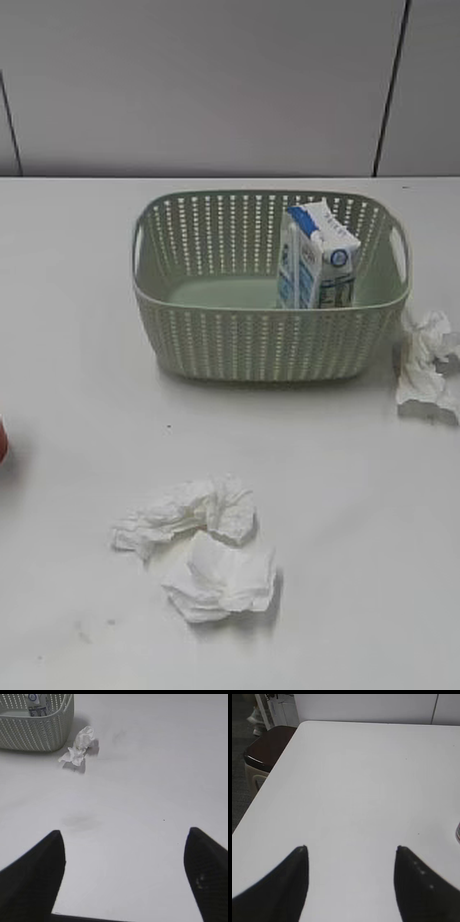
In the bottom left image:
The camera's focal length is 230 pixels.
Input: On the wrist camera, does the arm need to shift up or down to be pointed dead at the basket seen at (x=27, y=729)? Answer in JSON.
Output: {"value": "up"}
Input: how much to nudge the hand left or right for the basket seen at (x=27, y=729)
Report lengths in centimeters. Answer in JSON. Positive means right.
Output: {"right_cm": -16.3}
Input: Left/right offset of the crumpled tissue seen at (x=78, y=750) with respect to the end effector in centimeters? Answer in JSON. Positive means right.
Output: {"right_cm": -8.6}
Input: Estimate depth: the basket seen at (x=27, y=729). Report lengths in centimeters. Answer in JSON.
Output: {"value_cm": 40.3}
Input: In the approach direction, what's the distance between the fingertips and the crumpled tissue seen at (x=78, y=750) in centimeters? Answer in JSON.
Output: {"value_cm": 35.3}
